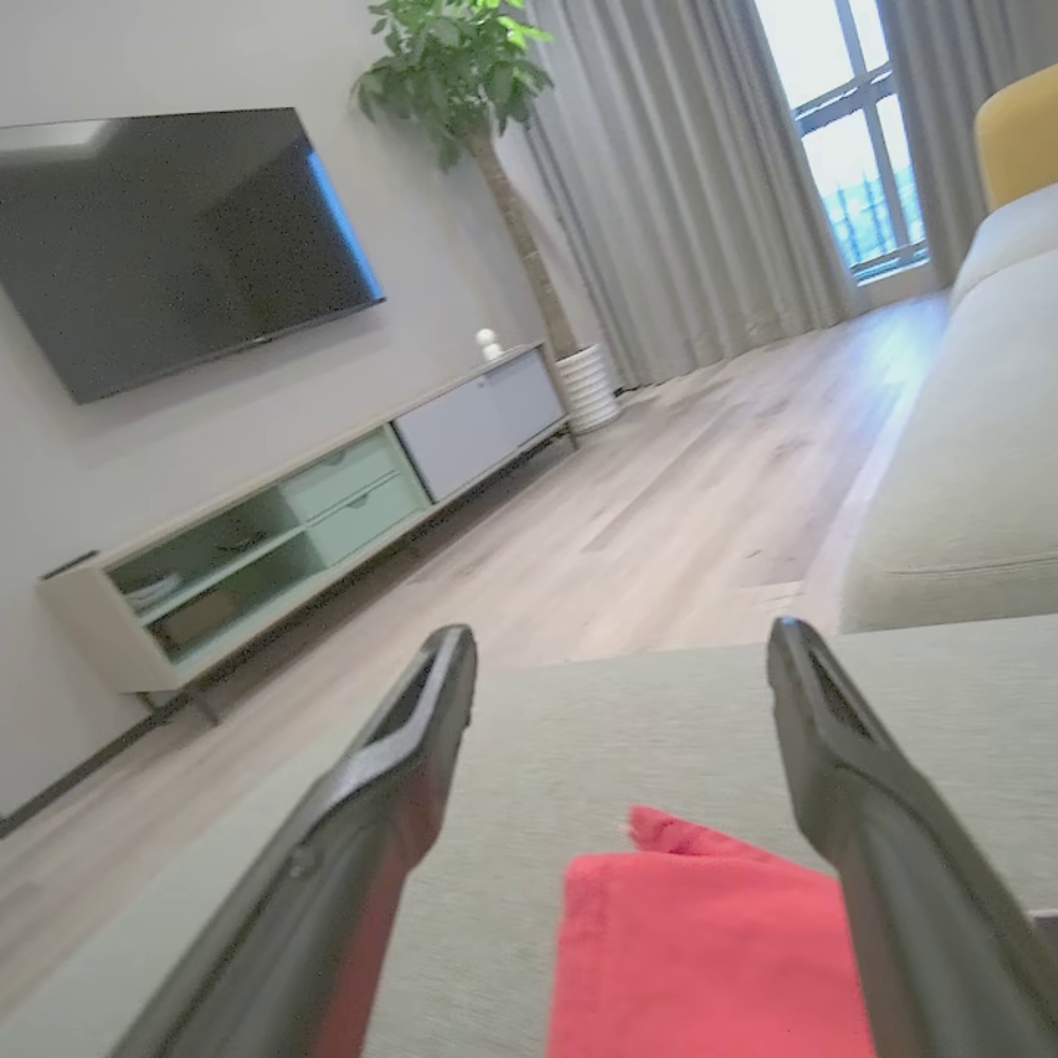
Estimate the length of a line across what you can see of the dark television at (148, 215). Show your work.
Real span ~ 72.3 cm
Opposite edges: (115, 119), (198, 361)
Span in pixels = sqrt((198 - 115)**2 + (361 - 119)**2) = 256 px
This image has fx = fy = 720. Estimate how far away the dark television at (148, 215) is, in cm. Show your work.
Distance from the camera = focal length * real span / span in pixels = 720 * 72.3 / 256 = 203.3 cm
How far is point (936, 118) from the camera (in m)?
2.891
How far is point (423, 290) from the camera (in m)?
3.014
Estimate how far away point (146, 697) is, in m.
2.039
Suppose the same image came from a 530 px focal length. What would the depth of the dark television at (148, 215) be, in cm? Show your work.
Distance from the camera = focal length * real span / span in pixels = 530 * 72.3 / 256 = 149.7 cm
